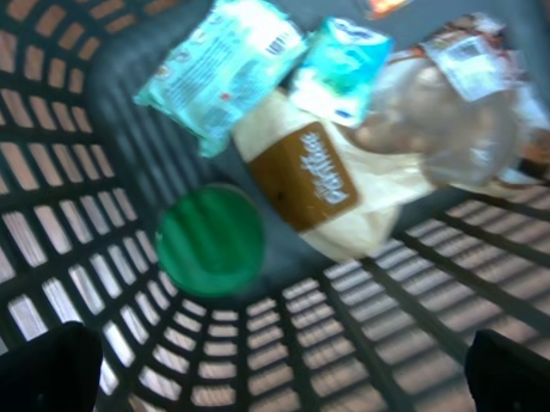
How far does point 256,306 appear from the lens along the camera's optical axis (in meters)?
0.31

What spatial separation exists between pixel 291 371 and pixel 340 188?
0.398ft

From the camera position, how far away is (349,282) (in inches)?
11.01

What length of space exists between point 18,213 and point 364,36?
25.1 centimetres

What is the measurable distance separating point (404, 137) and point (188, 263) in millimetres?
176

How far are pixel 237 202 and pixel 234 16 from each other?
0.14 metres

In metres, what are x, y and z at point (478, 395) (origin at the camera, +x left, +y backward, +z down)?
(-0.049, -0.091, 0.045)

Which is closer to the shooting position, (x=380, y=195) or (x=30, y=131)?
(x=30, y=131)

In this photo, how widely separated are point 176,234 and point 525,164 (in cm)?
25.2

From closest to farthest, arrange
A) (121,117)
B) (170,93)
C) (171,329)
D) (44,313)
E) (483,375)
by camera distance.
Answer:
(483,375) < (44,313) < (171,329) < (170,93) < (121,117)

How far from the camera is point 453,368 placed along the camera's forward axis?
168 mm

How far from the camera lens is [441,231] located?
28.7 cm

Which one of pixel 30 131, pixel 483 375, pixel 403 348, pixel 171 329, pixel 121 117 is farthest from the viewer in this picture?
pixel 121 117

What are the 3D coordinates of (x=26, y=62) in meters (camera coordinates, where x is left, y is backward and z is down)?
(0.143, -0.224, -0.082)

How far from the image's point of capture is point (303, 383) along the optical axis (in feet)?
0.67

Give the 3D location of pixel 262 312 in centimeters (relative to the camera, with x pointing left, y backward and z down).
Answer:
(0.9, -29.6, 8.1)

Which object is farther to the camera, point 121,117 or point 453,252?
point 121,117

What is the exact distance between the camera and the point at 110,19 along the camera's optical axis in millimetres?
265

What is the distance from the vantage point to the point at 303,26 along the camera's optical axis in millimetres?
307

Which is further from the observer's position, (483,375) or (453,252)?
(453,252)

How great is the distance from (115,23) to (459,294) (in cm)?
28.3

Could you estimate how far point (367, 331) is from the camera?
21.9 cm

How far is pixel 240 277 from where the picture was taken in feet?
0.79
